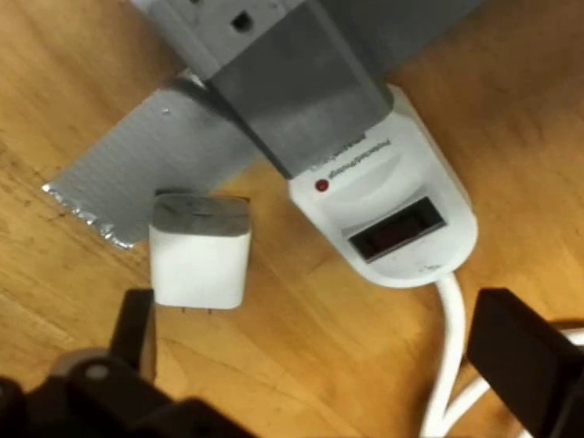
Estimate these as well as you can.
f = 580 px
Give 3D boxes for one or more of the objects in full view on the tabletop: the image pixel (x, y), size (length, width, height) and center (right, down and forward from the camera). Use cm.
- white power adapter: [199, 246], [4.3, 4.1, 3.0], [-4.1, 1.2, 25.4] cm

